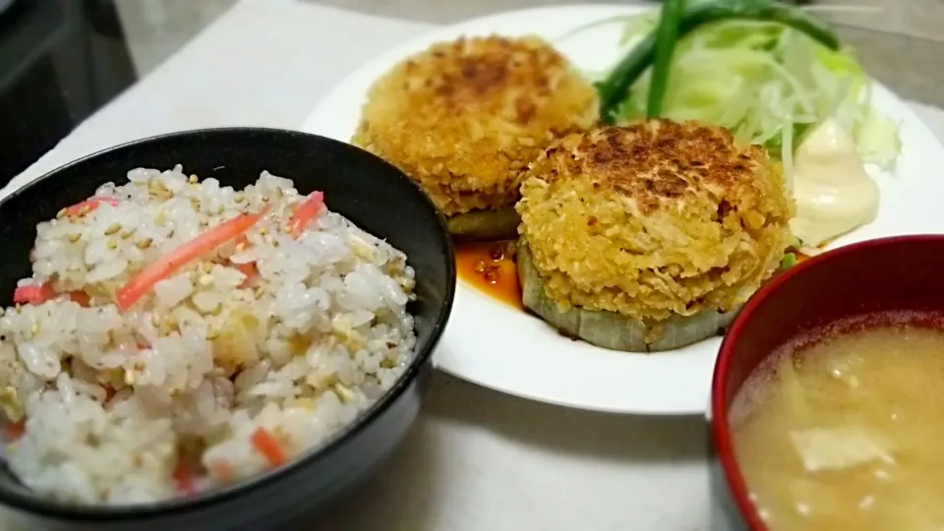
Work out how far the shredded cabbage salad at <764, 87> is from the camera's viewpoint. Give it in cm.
roughly 47.4 cm
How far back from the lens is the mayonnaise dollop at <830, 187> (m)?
roughly 0.426 m
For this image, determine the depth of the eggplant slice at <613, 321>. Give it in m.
roughly 0.378 m
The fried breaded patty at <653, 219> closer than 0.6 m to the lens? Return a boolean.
true
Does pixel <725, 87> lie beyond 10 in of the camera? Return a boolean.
true
